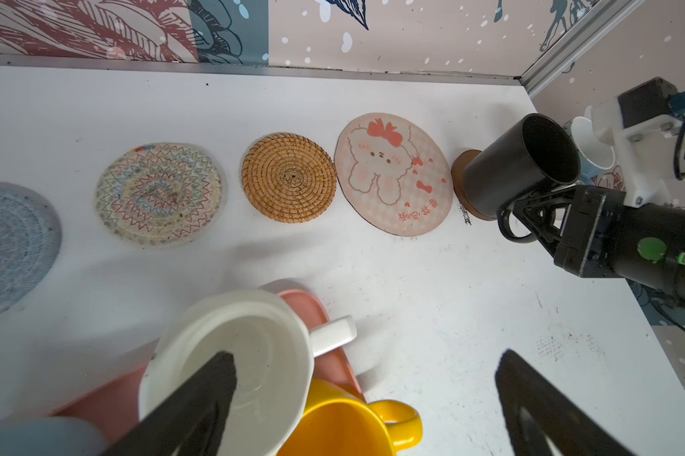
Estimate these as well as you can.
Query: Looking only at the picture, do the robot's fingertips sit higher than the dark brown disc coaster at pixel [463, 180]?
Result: no
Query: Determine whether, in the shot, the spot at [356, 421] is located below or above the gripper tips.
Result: below
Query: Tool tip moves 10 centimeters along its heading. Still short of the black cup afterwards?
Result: yes
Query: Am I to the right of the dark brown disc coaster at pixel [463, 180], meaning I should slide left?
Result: no
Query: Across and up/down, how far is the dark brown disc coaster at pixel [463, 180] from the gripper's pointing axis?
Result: 14.8 centimeters right, 5.8 centimeters down
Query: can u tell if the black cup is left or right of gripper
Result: right
